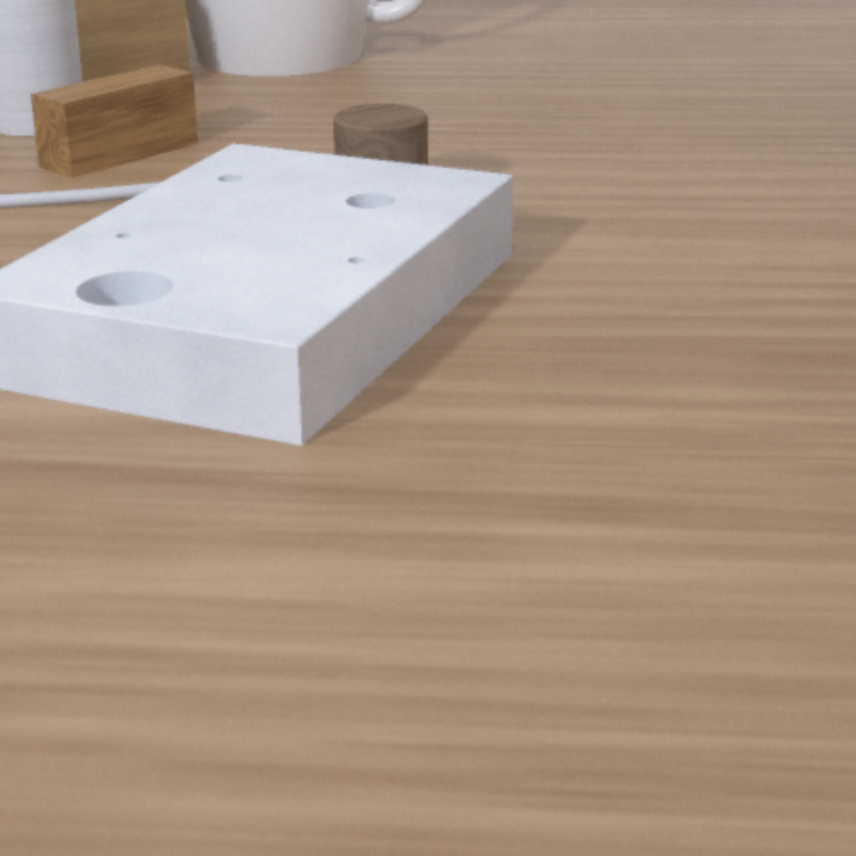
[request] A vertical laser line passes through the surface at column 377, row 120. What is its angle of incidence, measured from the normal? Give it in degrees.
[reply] 1
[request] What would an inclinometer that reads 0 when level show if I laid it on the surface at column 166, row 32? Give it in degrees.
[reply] 90
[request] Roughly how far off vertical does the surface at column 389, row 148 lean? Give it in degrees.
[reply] 0
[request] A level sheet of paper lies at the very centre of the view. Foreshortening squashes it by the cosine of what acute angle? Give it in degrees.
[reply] 64
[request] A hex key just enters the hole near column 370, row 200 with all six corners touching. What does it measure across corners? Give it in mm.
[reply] 15
